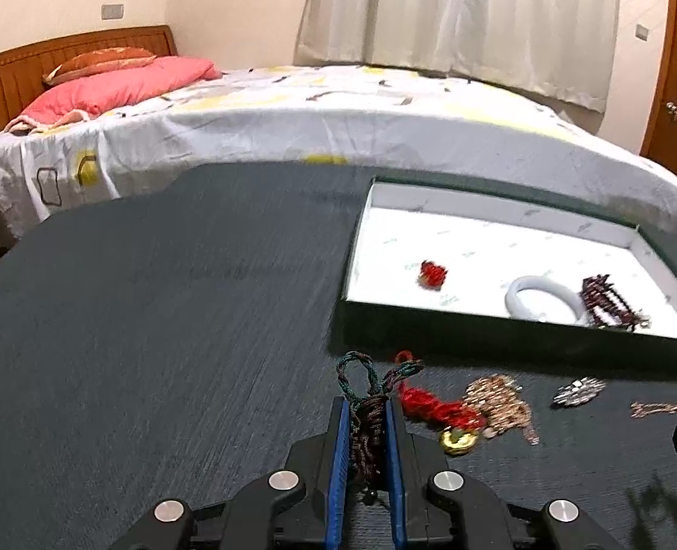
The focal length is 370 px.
Seen from the camera, the bed at (306, 110) lies at a depth of 592 mm.
From where the picture was taken, the surface at (281, 213) is about 378 mm away.
The camera sees the surface at (310, 395) at a depth of 193 mm.
The real-world distance between the bed at (306, 110) and the surface at (246, 307) is approximately 456 mm.
The picture puts the surface at (246, 307) at a depth of 253 mm.
distance from the surface at (603, 244) to the surface at (374, 7) is roughly 1752 mm
